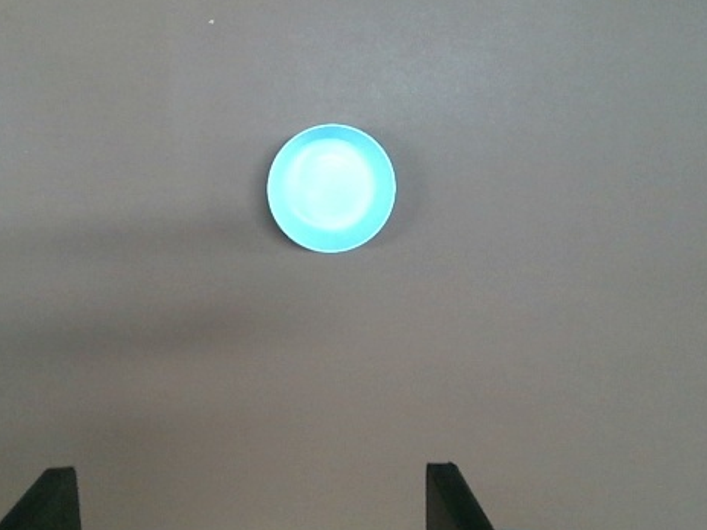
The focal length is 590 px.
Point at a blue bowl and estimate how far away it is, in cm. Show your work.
Position in the image: (329, 180)
Edges: (267, 188), (395, 188)
Size in pixels = 395 - 267 = 128 px
Actual size: about 12.4 cm
Depth = focal length * actual size / size in pixels = 590 * 12.4 / 128 = 57.2 cm
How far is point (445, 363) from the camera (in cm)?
63.4
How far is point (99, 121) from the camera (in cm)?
58.4
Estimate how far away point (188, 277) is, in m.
0.616
